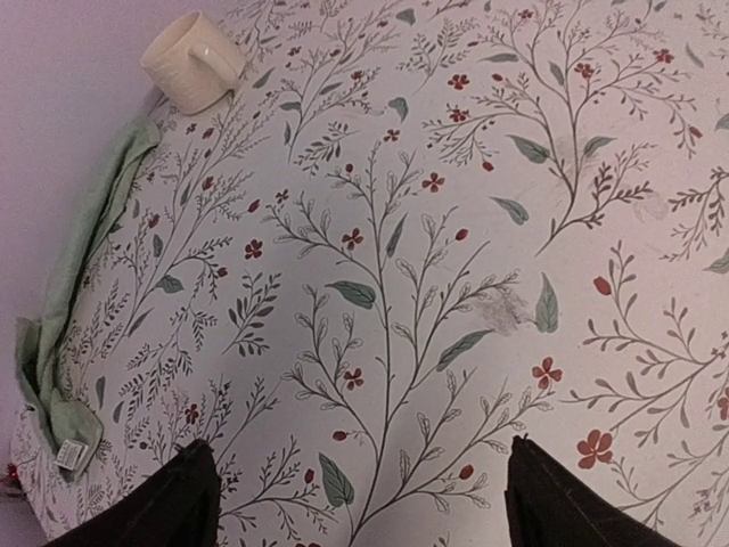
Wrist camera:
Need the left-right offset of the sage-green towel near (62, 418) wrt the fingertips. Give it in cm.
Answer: 28.9 cm to the left
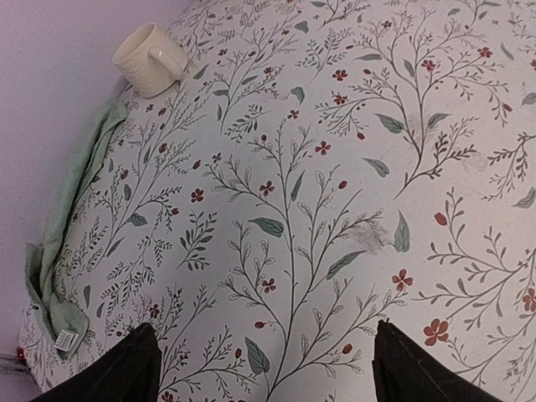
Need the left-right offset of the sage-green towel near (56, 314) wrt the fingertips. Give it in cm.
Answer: 28.4 cm to the left
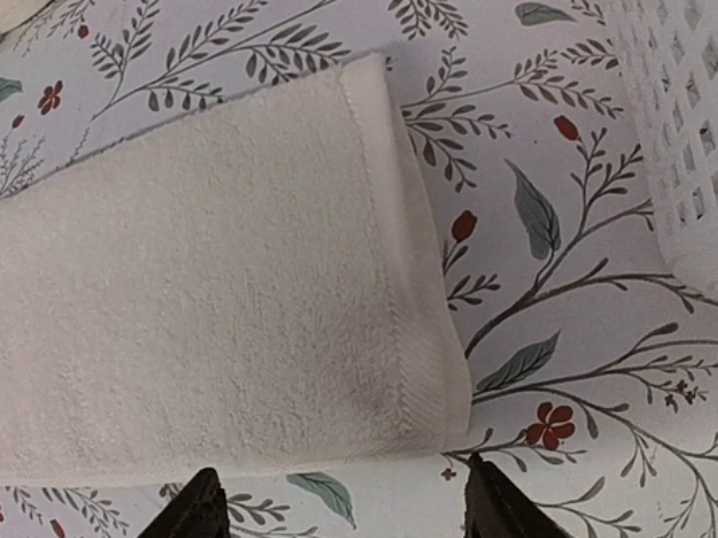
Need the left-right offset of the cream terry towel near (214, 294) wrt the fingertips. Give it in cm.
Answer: 4.2 cm to the left
